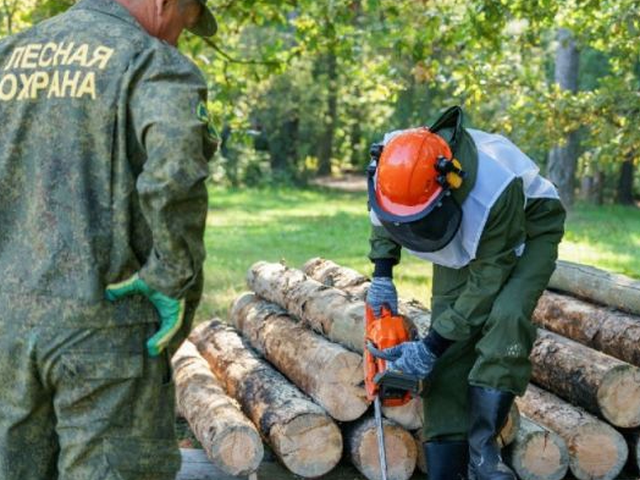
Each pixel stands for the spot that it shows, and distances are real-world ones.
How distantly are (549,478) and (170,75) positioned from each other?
340 cm

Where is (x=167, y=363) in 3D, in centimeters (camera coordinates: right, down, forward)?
(-51, 42, 348)

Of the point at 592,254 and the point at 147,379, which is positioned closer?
the point at 147,379

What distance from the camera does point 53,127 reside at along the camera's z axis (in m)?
3.35

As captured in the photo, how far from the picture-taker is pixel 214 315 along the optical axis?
1039cm

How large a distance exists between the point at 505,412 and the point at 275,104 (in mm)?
25275

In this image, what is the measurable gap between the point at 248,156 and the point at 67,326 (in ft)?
88.1

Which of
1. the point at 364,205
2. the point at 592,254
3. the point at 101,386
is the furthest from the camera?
the point at 364,205

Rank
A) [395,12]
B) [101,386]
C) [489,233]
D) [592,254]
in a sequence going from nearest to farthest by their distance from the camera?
[101,386], [489,233], [395,12], [592,254]

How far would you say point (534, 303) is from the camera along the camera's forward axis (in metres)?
4.83

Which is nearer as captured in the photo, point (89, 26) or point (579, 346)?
point (89, 26)

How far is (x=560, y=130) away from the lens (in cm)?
1088

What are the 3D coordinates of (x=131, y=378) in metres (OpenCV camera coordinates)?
(-0.61, 0.45, 3.34)

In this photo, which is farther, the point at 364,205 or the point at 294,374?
the point at 364,205

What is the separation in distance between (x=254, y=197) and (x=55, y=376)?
24197 mm

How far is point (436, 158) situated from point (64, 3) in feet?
21.3

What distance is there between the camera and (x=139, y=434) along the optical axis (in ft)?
11.1

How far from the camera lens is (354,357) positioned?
5.81 meters

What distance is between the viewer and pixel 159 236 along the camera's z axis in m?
3.23

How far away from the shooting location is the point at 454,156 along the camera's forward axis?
4671mm

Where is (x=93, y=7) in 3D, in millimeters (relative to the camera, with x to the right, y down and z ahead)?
(-772, -791, 3500)

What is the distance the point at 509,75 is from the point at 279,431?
285 inches

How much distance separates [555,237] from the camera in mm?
4951
